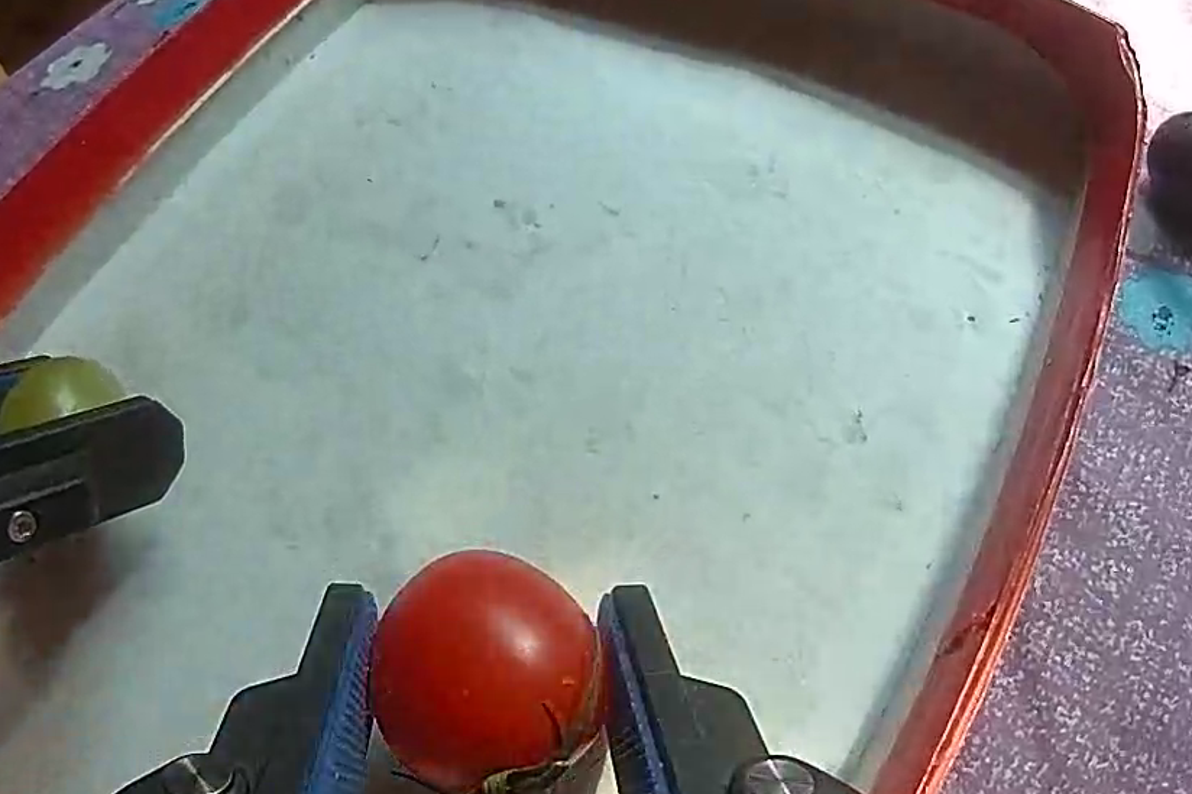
The physical width of the smooth round red tomato at (486,680) comes out to 3.0 cm.
The smooth round red tomato at (486,680) sits 10.0 cm from the camera.
